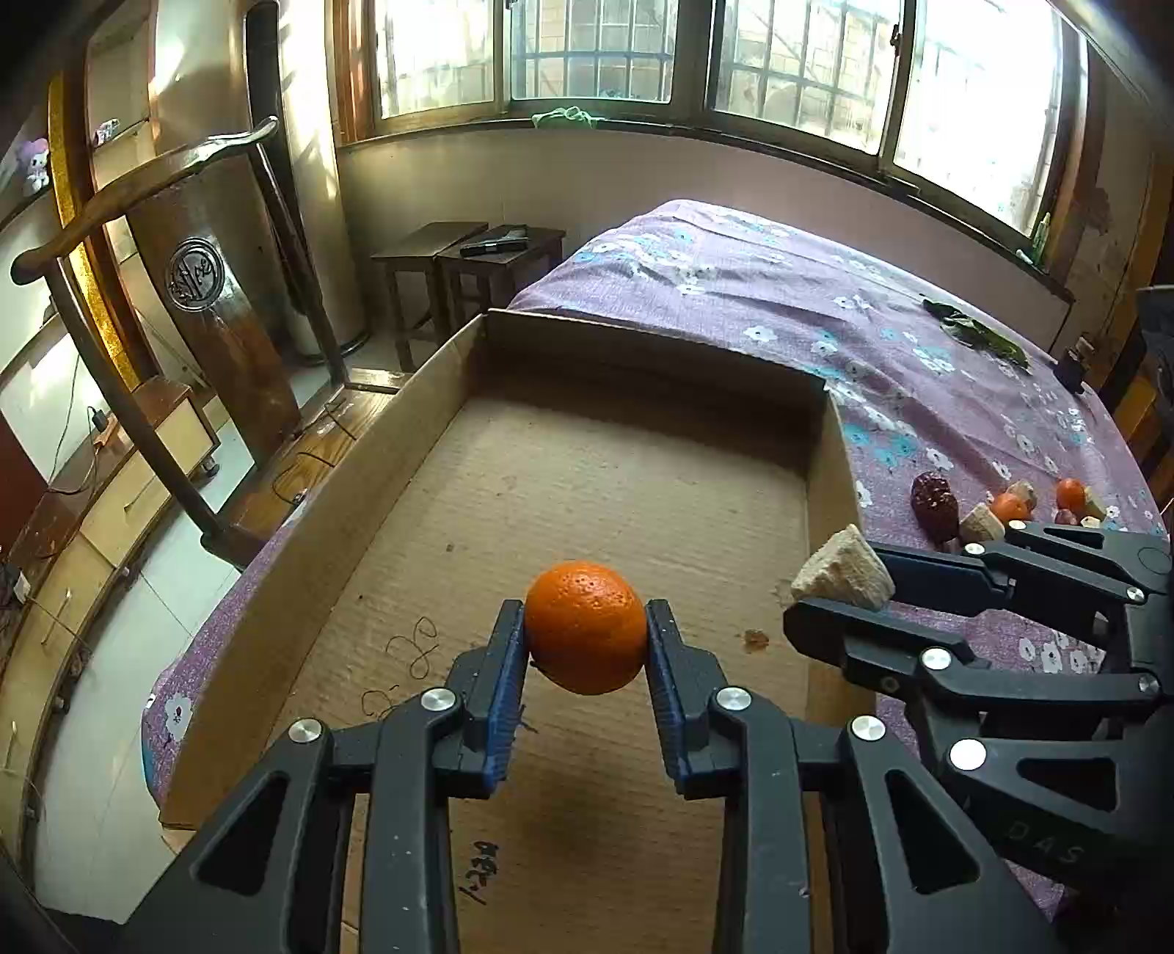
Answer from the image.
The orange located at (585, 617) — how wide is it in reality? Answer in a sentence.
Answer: A grasp on the orange located at (585, 617) requires a jaw opening of about 30 mm.
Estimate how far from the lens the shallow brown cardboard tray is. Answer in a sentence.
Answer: Seen from the camera, the shallow brown cardboard tray lies at a depth of 225 mm.
